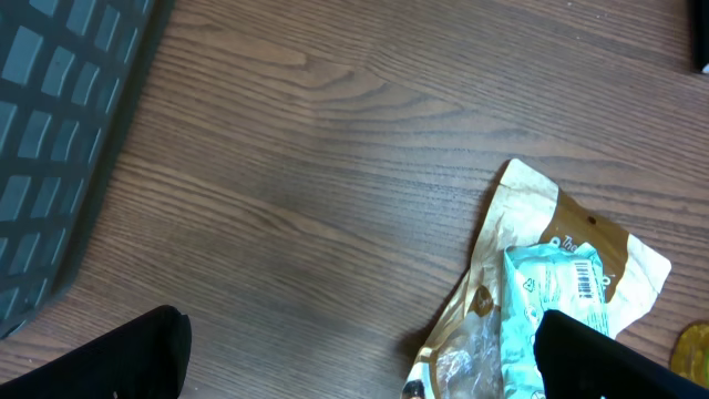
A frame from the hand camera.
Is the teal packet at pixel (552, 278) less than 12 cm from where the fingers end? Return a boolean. false
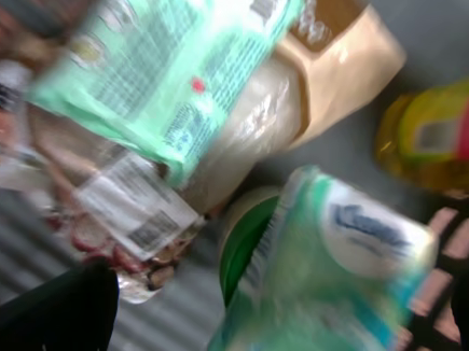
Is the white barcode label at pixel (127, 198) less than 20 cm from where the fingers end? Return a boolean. true
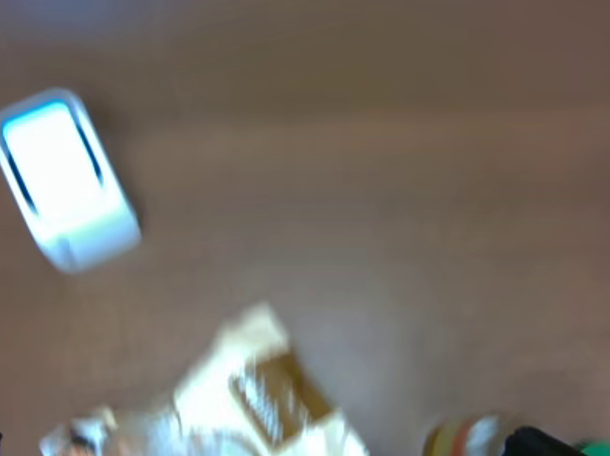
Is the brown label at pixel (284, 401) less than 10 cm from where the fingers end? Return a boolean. false
